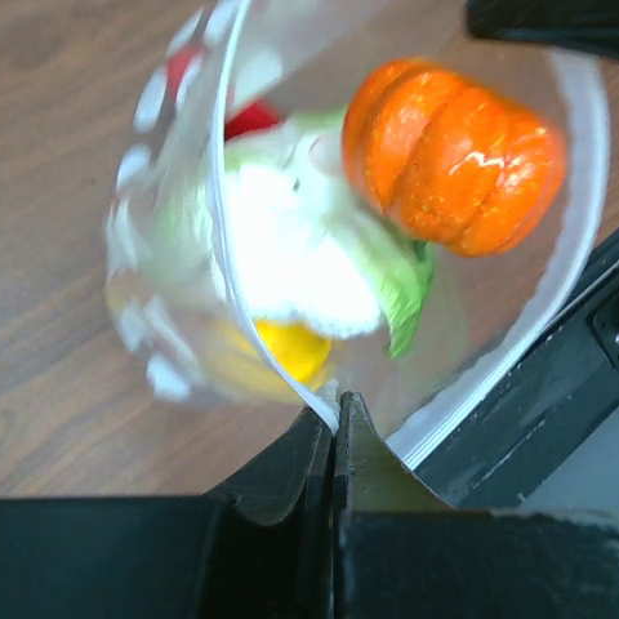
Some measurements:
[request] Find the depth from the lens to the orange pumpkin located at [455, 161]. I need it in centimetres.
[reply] 15.1
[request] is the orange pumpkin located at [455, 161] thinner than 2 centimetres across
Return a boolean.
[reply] False
